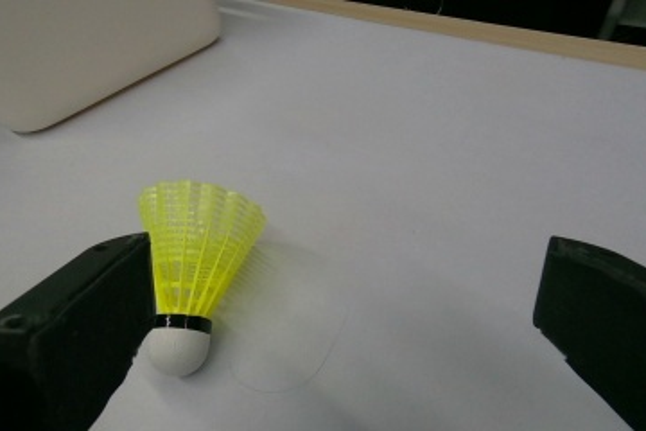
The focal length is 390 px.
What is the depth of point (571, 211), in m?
0.205
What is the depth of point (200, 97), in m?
0.350
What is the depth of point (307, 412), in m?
0.157
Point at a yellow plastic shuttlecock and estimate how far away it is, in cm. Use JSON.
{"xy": [203, 221], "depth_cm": 17.7}
